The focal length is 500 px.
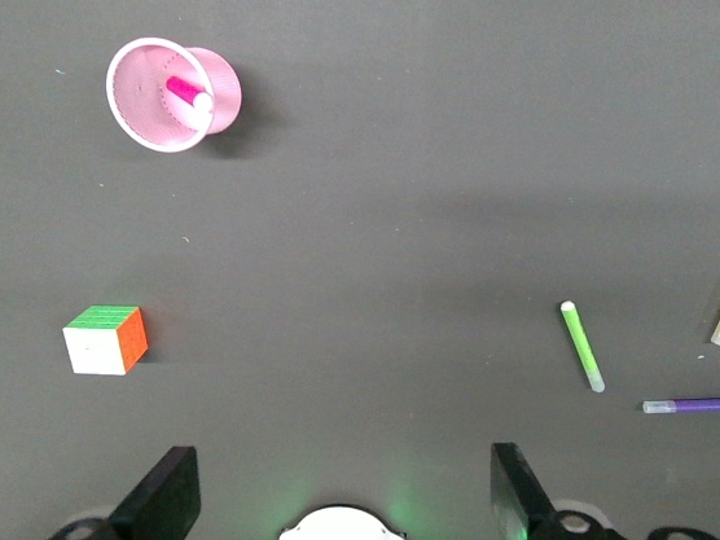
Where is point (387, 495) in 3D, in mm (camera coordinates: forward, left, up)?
(693, -39, -317)

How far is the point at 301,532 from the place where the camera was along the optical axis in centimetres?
70.3

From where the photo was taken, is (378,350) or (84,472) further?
(84,472)

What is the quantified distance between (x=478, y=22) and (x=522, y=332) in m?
0.34

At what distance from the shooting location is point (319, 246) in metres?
0.56

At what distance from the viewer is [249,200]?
0.55m

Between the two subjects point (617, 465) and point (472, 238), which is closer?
point (472, 238)

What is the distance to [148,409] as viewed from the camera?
664 mm

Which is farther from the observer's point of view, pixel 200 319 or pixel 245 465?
pixel 245 465

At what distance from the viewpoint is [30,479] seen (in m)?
0.72

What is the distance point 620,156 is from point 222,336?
1.609 feet

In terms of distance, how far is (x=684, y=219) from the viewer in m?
0.53

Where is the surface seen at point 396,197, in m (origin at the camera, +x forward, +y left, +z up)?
(0.539, -0.040, 0.077)

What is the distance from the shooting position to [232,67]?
0.50 m

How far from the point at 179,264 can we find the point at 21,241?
0.600ft

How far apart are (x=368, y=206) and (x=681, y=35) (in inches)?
13.39

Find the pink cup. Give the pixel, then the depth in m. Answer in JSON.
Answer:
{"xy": [207, 122], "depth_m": 0.435}

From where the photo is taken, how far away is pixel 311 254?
56.9 cm
